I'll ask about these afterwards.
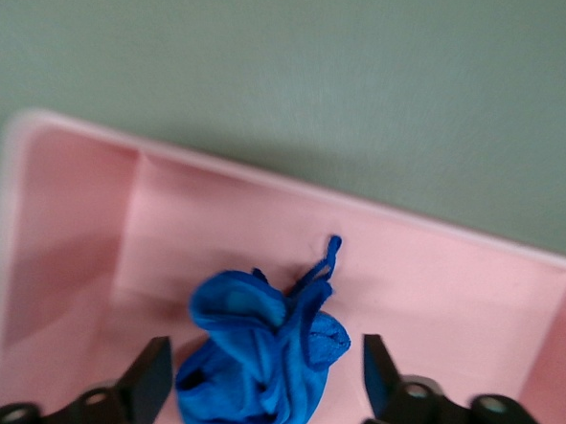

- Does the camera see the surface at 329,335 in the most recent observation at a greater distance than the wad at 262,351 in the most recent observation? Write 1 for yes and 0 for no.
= 1
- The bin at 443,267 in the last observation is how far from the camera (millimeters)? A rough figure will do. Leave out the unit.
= 245
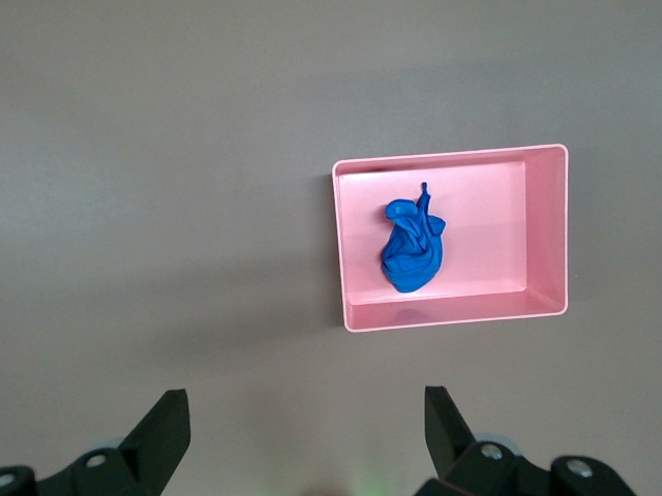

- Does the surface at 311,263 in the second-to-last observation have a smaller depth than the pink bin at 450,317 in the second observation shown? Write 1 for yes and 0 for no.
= 1
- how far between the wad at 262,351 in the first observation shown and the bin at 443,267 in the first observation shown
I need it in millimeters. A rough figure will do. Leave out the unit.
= 132
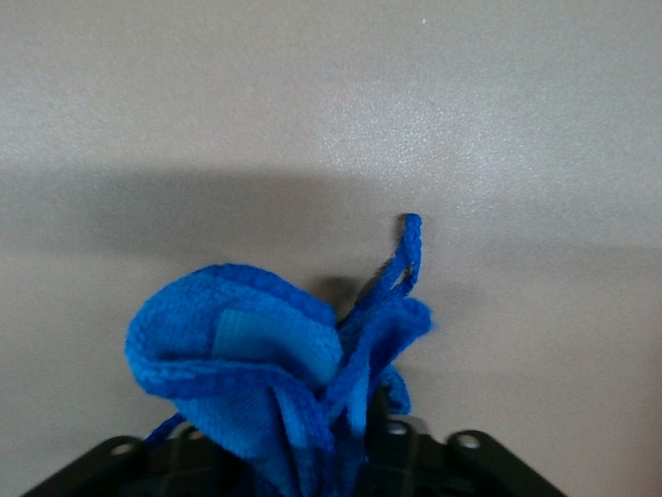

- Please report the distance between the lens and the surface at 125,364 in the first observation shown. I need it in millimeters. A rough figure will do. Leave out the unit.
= 265
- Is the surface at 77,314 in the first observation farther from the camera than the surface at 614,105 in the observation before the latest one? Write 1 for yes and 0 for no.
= 0
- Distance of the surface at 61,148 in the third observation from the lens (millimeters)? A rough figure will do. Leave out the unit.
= 137
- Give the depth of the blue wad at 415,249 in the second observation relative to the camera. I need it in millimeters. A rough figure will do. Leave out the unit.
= 602
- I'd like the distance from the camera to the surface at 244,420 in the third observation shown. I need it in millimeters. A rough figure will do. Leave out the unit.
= 96
